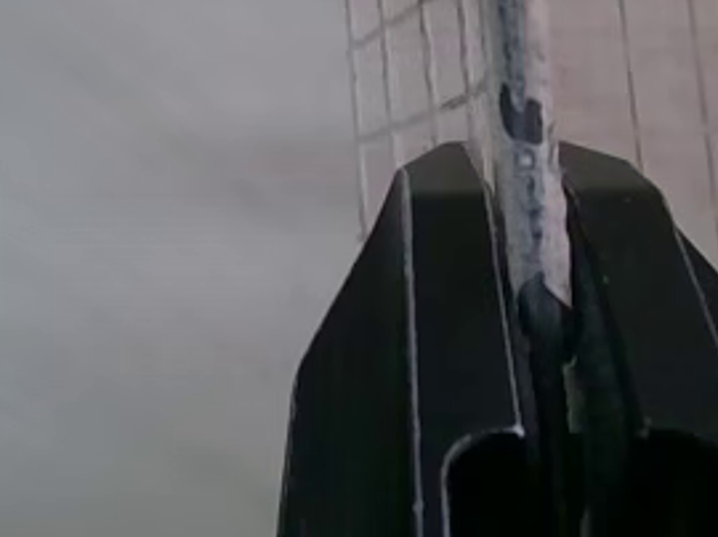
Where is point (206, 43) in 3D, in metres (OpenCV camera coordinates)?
(-0.026, -0.038, 0.172)

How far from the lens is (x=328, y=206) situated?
0.575ft

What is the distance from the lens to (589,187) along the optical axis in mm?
75

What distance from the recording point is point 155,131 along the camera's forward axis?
0.170 metres

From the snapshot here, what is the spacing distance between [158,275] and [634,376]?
0.118 metres

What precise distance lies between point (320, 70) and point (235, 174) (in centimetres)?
2.3

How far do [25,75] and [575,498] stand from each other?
0.129 m

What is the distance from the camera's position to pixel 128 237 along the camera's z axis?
0.169 m

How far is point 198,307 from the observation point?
0.171 metres

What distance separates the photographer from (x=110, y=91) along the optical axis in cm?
16.9

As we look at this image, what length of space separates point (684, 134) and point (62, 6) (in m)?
0.113

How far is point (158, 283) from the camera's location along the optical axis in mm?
170

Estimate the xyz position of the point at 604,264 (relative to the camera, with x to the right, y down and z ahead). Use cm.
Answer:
(1.6, 0.0, 6.9)

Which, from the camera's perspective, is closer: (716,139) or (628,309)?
(628,309)

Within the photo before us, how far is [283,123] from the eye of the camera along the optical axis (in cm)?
17.4

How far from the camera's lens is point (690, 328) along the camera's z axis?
6.6cm

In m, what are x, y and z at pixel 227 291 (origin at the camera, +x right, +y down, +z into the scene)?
(-0.022, 0.003, 0.172)
